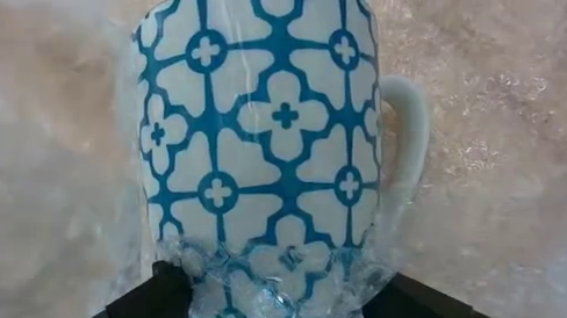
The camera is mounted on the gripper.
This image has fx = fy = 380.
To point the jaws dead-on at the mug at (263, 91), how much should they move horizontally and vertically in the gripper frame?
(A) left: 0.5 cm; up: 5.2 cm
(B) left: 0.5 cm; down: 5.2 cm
A
